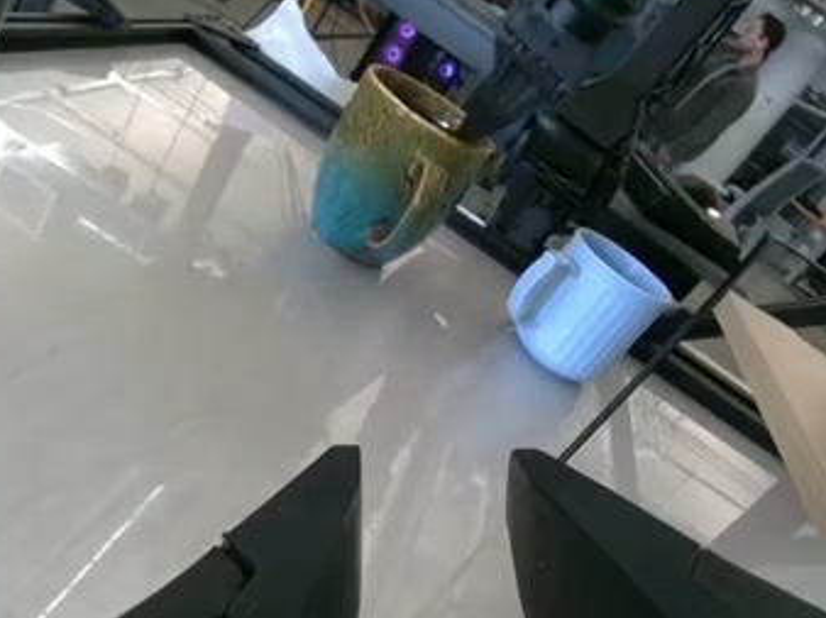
Operator: Cropping steadily from the right border, which object starts losing pixels first: the handle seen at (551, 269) or the mug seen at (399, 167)?
Robot: The handle.
Operator: If the hand sits mid-frame, which side of it, left or right, has more room to spare because of the handle?
Robot: Left.
